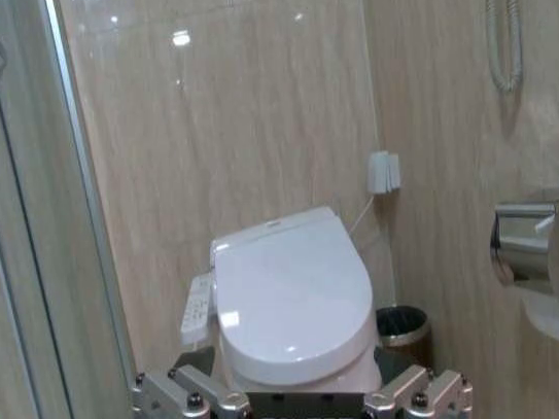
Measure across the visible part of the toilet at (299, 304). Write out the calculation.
Real size ≈ 34.2 cm
Edges: (217, 314), (372, 296)
Apparent size = √((372 - 217)² + (314 - 296)²) = 156 px
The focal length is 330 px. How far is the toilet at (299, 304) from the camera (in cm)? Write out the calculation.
Distance = focal length × real size / apparent size = 330 × 34.2 / 156 = 72.3 cm
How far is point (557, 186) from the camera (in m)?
0.603
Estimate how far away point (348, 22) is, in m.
1.250
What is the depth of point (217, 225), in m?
1.232
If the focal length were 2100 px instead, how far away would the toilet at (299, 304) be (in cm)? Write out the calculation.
Distance = focal length × real size / apparent size = 2100 × 34.2 / 156 = 460.4 cm
